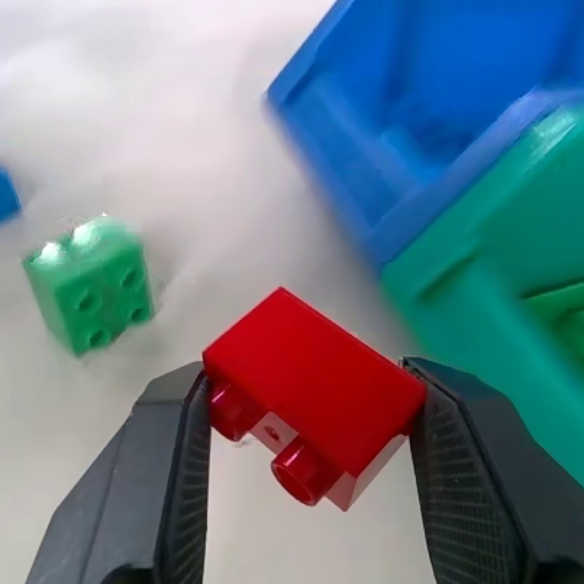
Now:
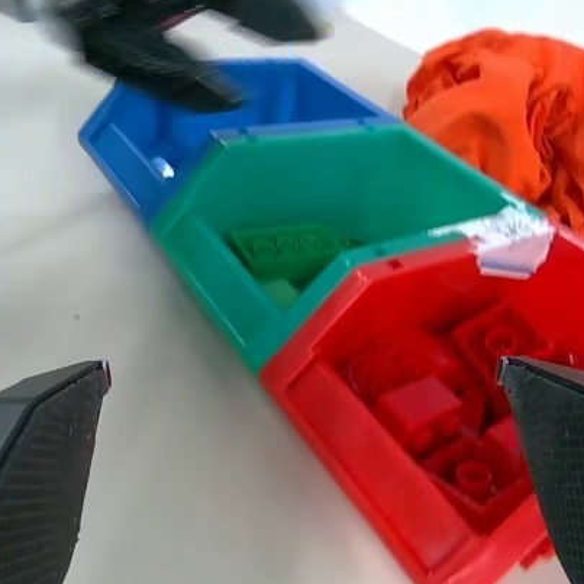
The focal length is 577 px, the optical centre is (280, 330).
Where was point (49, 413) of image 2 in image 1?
on the gripper
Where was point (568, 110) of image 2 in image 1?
out of view
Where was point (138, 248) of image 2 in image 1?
[347, 293]
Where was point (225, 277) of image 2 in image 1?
[551, 424]
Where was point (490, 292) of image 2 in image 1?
out of view
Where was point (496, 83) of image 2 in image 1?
out of view
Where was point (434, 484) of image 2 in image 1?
out of view
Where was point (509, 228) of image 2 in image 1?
out of view
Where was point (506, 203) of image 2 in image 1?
out of view
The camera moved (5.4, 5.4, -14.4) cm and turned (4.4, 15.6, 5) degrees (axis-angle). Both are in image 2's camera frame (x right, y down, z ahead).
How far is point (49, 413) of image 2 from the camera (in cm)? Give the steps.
Match in image 1: it moves with the camera, so can't triangulate
Depth by eye ≈ 7.7 cm
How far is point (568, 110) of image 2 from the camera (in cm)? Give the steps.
Match in image 1: out of view, so can't triangulate
Depth by eye ≈ 49.3 cm
